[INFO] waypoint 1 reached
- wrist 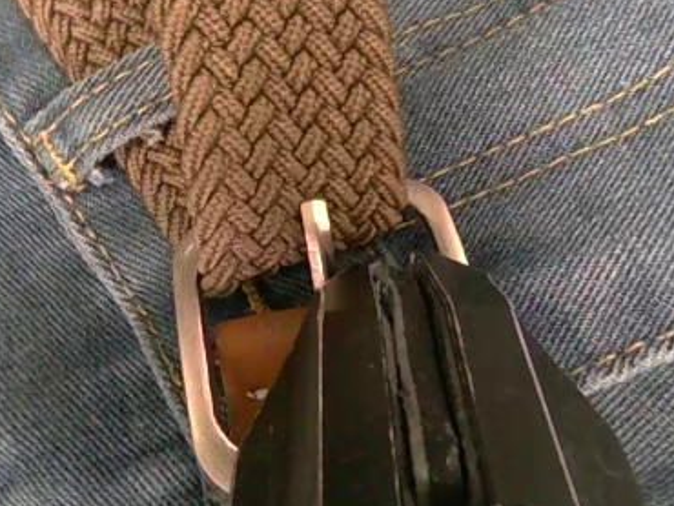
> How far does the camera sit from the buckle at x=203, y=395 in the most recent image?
9.1 centimeters.
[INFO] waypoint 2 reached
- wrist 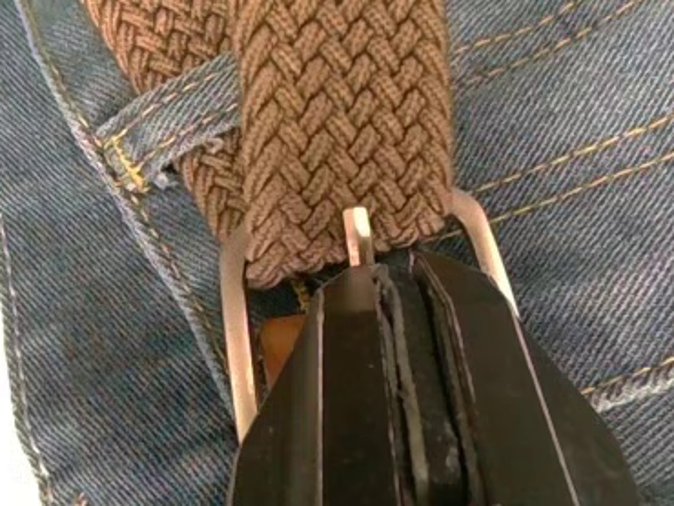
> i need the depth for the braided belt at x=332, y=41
I'd estimate 9.5 centimeters.
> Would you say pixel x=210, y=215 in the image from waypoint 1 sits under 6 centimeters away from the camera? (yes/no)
no
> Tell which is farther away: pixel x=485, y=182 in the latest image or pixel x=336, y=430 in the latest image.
That would be pixel x=485, y=182 in the latest image.
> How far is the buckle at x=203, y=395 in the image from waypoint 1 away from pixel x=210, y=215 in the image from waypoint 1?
Estimated: 2.4 centimeters.
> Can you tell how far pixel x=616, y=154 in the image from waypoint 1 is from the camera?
Estimated at 10.3 centimeters.
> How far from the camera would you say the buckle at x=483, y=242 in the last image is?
Estimated at 9.7 centimeters.
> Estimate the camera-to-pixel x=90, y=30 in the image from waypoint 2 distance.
Depth: 13.0 centimeters.
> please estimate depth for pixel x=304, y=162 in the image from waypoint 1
About 9.5 centimeters.
